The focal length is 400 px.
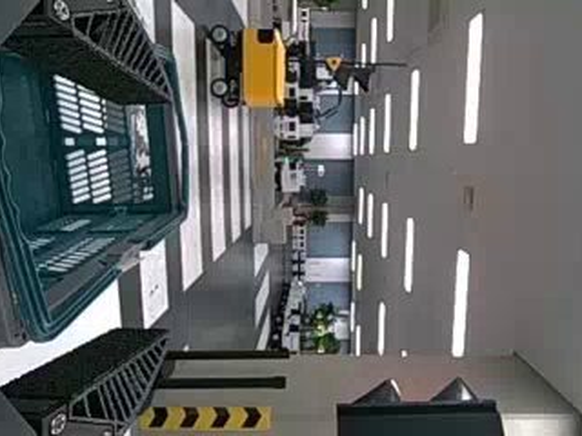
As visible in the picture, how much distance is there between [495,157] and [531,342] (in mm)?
1605

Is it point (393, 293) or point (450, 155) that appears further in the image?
point (393, 293)

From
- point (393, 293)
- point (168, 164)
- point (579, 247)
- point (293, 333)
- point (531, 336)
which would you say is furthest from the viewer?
point (293, 333)

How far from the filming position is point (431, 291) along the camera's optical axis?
5.31 metres

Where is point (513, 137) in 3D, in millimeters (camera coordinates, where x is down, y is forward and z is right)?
(-668, 3109, 1836)

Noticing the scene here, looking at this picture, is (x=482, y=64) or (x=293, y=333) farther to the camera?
(x=293, y=333)

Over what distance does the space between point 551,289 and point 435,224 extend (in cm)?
260.9

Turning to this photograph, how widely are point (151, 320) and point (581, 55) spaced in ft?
10.51

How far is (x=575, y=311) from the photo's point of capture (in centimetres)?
232.7

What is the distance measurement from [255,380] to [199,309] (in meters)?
1.44

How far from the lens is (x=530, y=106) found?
2869mm

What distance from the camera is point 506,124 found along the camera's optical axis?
3225mm

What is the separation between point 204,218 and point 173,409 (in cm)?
179.0

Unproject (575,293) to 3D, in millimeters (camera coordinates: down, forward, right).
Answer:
(473, 2328, 1778)

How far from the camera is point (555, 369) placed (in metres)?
2.53

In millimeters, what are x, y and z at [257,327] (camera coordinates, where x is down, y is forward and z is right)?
(1996, 7212, -594)

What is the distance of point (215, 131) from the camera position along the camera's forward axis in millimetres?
4209

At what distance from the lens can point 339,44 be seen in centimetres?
1217.9

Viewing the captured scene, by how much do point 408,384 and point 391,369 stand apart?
22.0cm

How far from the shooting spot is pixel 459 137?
4323 millimetres

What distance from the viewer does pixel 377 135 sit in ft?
31.57

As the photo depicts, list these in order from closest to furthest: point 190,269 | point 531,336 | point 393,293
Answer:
point 531,336
point 190,269
point 393,293

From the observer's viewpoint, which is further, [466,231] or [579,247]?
[466,231]
